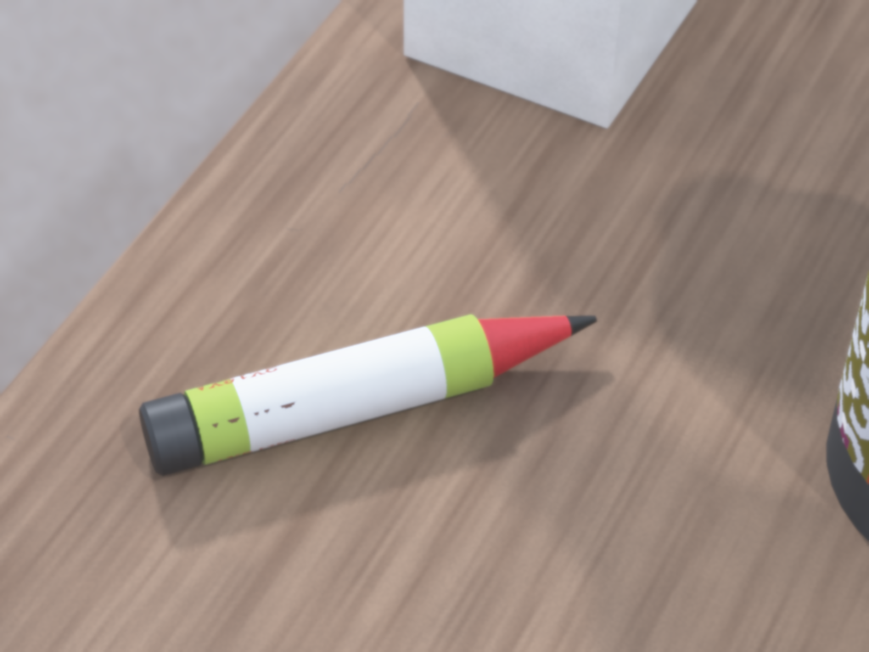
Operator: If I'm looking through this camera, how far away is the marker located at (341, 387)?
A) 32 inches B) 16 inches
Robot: B
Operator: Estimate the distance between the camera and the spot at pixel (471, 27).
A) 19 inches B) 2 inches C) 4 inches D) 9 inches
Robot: A
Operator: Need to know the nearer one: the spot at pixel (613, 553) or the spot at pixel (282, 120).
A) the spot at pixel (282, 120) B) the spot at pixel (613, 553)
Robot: B
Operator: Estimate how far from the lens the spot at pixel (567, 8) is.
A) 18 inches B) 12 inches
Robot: A
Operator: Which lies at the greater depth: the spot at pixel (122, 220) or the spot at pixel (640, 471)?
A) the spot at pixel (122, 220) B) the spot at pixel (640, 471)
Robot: A
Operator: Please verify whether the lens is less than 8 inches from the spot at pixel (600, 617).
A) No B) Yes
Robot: A
